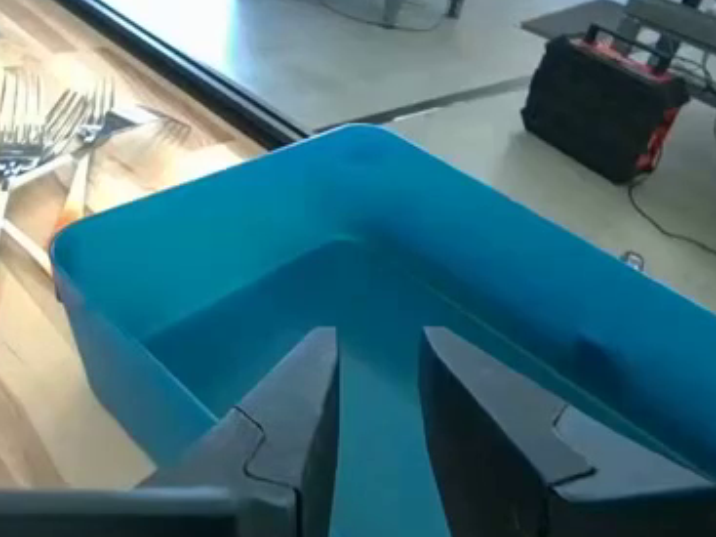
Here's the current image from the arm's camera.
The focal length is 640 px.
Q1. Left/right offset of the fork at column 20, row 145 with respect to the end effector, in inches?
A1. The TCP must translate sideways to align with the fork at column 20, row 145, by 7.8 in to the left.

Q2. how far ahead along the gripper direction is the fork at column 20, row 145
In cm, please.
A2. In the gripper's forward direction, the gap from the tips to the fork at column 20, row 145 measures 28.6 cm.

